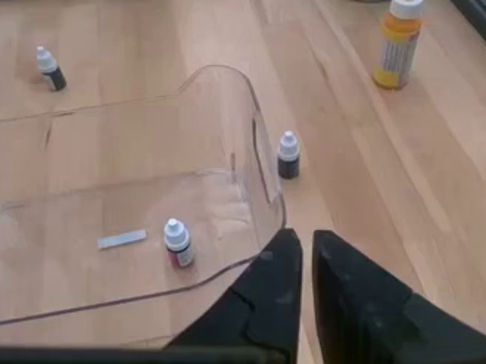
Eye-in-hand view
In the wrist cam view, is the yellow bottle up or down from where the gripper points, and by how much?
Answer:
Up 4.4 centimeters.
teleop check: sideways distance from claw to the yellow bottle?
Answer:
Right 11.6 centimeters.
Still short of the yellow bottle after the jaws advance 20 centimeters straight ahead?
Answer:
Yes.
